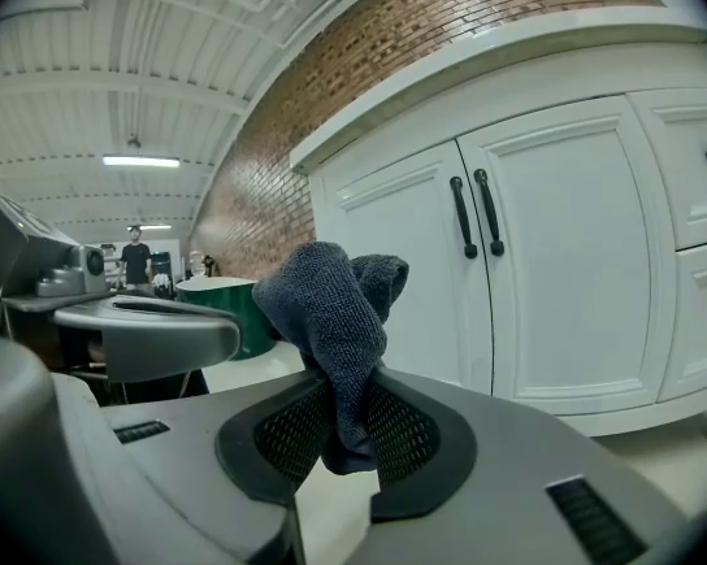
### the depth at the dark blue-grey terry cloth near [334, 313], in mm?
75 mm

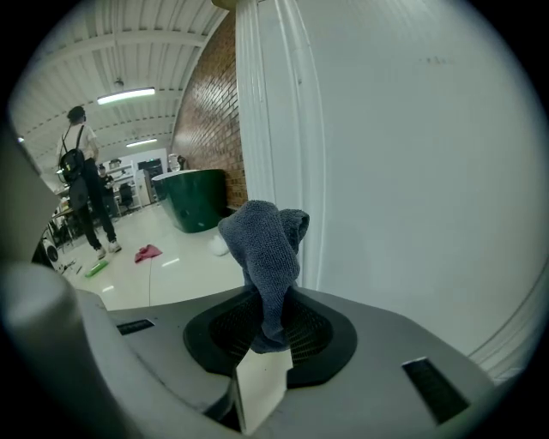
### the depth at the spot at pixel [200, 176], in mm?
995 mm

